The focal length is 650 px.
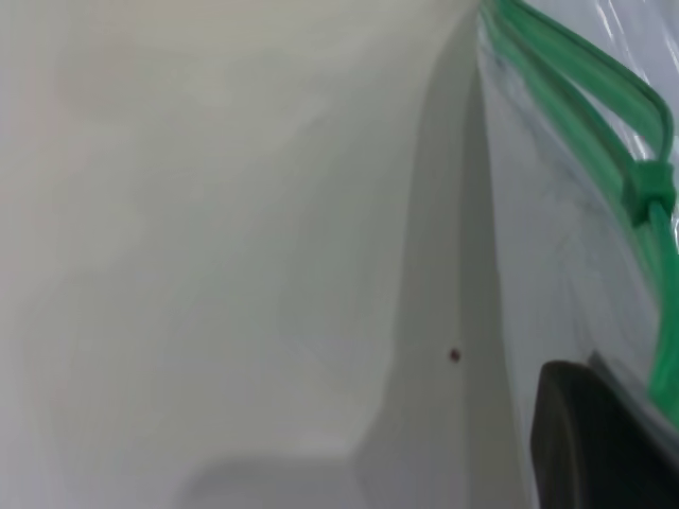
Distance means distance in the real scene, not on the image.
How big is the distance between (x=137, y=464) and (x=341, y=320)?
91 mm

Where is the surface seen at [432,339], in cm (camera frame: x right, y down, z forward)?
(3.4, 3.1, 26.0)

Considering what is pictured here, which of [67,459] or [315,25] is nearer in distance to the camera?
[67,459]

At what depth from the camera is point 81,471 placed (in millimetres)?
229

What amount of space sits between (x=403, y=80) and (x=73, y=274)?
0.547ft

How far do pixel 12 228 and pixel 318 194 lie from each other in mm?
123

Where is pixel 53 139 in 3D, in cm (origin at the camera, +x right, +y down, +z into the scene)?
(-12.3, -5.2, 27.6)

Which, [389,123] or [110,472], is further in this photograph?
[389,123]

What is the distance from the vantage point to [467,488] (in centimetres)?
24.0

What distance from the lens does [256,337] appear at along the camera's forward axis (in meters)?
0.25

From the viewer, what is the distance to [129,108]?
28.4 centimetres

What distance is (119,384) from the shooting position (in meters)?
0.24

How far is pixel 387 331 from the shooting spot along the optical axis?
259 millimetres

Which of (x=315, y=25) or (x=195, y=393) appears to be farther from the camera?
(x=315, y=25)

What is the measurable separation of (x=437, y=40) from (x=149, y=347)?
0.630 feet

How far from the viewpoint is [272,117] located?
289mm

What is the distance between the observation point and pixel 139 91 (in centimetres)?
28.7

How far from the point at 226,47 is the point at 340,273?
0.12 metres

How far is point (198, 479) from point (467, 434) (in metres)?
0.10

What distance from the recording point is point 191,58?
11.64 inches

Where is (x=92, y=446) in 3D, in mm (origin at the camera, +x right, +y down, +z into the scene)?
(-90, 66, 233)
